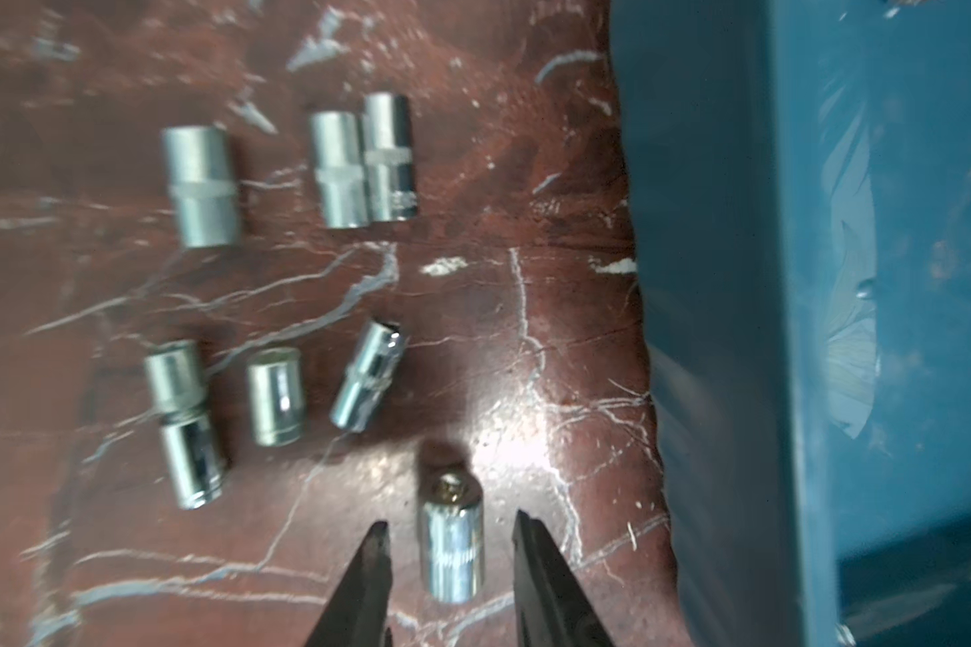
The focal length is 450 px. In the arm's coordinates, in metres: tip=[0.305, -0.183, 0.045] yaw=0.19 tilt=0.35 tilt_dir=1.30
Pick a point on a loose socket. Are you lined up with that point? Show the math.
Loose socket: at (449, 558)
Going straight down, the gripper lands at: (438, 459)
Error right in the picture ≈ 0.002 m
Error up in the picture ≈ -0.021 m
Picture right, in the arm's axes = (cos(yaw), sin(yaw)) = (cos(0.19), sin(0.19)) = (0.982, 0.189)
Picture up, in the arm's axes = (-sin(yaw), cos(yaw)) = (-0.189, 0.982)
Move = error right * picture right + error up * picture up = 0.002 * (0.982, 0.189) + (-0.021) * (-0.189, 0.982) = (0.006, -0.020) m
Target = tip + move = (0.305, -0.183) + (0.006, -0.020) = (0.311, -0.203) m
Length of the move = sqrt(0.006^2 + (-0.020)^2) = 0.021 m
Lined up (within 0.02 m)? 0.021 >= 0.02, so no
